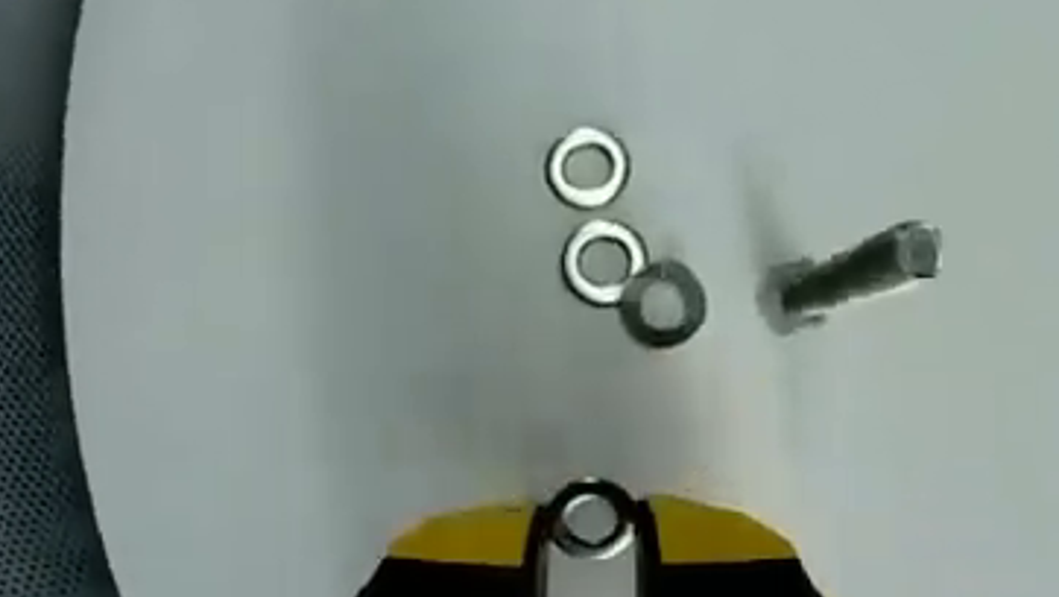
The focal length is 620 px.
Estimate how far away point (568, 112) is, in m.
0.146
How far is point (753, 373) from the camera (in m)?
0.132
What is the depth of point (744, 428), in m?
0.129
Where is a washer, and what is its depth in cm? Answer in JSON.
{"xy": [601, 232], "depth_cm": 13.9}
